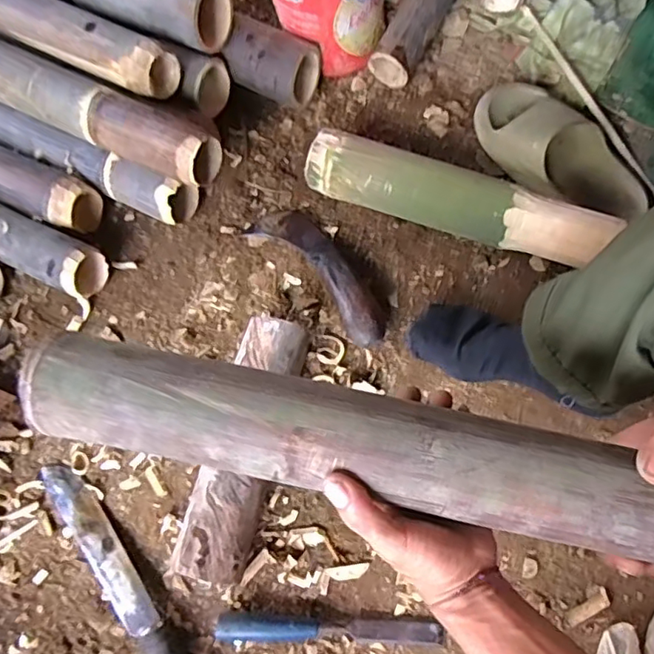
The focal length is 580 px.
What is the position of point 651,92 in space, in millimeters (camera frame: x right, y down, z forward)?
(413, -292, 740)

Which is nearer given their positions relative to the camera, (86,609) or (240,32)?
(86,609)

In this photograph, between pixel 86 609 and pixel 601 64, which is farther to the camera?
pixel 601 64

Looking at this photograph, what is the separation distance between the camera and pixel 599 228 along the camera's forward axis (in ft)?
1.99

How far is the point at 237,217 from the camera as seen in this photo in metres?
0.73

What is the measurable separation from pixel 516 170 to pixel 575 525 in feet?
1.59

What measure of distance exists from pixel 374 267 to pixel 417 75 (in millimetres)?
269

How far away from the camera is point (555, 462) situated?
13.44 inches

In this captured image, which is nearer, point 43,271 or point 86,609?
point 86,609

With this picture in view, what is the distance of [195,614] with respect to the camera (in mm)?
579

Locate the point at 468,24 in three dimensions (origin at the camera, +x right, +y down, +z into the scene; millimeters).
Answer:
(187, -388, 784)

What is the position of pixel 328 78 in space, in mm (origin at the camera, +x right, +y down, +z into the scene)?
(6, -316, 788)

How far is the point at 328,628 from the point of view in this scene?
55.3 centimetres

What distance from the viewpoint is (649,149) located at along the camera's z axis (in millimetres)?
695

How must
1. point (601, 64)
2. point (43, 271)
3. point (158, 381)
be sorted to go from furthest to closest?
1. point (601, 64)
2. point (43, 271)
3. point (158, 381)

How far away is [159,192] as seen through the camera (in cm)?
68.1

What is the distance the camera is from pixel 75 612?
0.60 metres

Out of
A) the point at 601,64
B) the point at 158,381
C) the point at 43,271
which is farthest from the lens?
the point at 601,64

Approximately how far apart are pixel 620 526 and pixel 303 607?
35.9cm

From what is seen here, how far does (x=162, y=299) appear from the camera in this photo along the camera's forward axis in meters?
0.70

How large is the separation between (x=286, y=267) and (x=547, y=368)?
33.1cm

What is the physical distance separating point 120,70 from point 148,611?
1.882 ft

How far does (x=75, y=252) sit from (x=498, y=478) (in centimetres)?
52.5
